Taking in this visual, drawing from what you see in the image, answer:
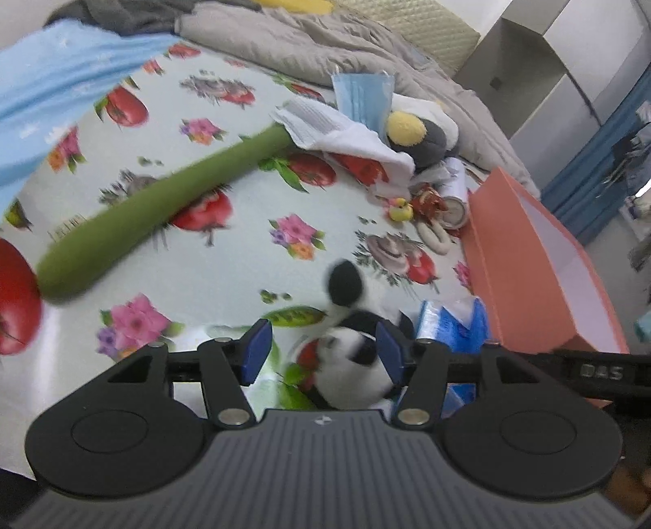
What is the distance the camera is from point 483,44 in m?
1.544

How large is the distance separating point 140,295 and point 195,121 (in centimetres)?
24.8

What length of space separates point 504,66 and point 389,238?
2291 millimetres

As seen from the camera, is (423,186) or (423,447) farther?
(423,186)

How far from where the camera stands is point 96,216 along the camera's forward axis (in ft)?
0.553

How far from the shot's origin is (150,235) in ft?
0.695

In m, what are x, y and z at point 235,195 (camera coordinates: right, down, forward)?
(-0.088, -0.059, 0.286)

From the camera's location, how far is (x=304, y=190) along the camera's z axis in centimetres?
34.3

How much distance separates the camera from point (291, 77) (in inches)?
22.04

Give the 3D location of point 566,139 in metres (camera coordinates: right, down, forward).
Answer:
(1.859, -0.895, 1.662)

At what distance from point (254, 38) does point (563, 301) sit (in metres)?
0.705

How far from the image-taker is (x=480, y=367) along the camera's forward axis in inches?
3.14

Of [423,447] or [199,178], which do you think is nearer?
[423,447]

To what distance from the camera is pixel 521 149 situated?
5.798ft

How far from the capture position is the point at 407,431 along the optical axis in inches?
2.16

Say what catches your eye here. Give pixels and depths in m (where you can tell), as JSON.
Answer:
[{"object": "bed", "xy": [228, 260], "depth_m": 0.235}, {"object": "panda", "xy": [350, 362]}]

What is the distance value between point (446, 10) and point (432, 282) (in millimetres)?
2031

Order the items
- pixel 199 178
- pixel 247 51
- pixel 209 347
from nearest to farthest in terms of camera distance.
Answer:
pixel 209 347
pixel 199 178
pixel 247 51
